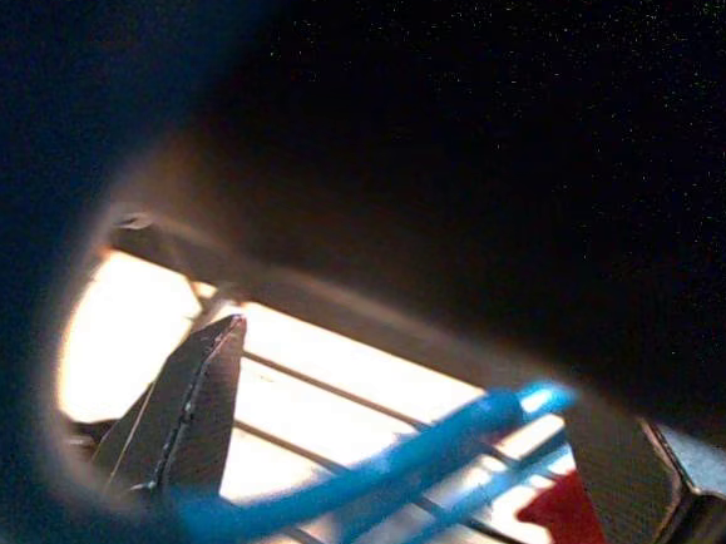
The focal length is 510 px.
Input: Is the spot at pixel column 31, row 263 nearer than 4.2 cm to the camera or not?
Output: No
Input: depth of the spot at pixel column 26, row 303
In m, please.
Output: Approximately 0.081 m.
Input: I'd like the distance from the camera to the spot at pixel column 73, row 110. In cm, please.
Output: The spot at pixel column 73, row 110 sits about 6.8 cm away.
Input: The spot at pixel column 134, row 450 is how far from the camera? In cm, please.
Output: Close to 6.9 cm.
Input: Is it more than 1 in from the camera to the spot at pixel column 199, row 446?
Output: Yes
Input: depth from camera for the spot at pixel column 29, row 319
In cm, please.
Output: The spot at pixel column 29, row 319 sits about 8.3 cm away.
